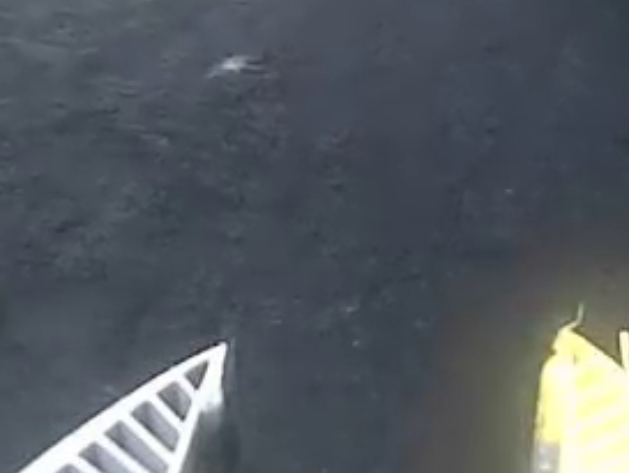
**Along the viewing direction, how far away is the spot at pixel (38,289)? Answer in a sentence.**
The spot at pixel (38,289) sits about 238 mm away.

**Is it the spot at pixel (146,266) or the spot at pixel (558,42) that's closer to the camera? Answer in a sentence.**
The spot at pixel (146,266) is closer.

**What's the 3D distance the spot at pixel (558,42) to the spot at pixel (56,365)? Answer in a sentence.**
My estimate is 177 mm.

**So how far is the spot at pixel (146,266) from the spot at pixel (586,58)? Tell me briefly.**
Roughly 149 mm in a straight line.

